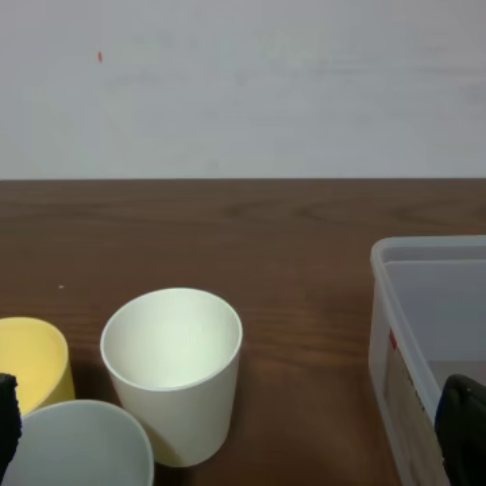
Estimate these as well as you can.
<question>Left or right of the gripper: the white cup at (172, 336)? Answer in a sentence.</question>
<answer>To reach the white cup at (172, 336), the hand has to go left.</answer>
<question>Are my finger tips less than 0.3m off from the yellow cup at (16, 346)?</question>
<answer>yes</answer>
<question>How far must you still advance to be level with the white cup at (172, 336)? Round it. Answer in a sentence.</question>
<answer>Along the gripper's pointing direction, the white cup at (172, 336) lies ahead of the fingertips by 0.16m.</answer>
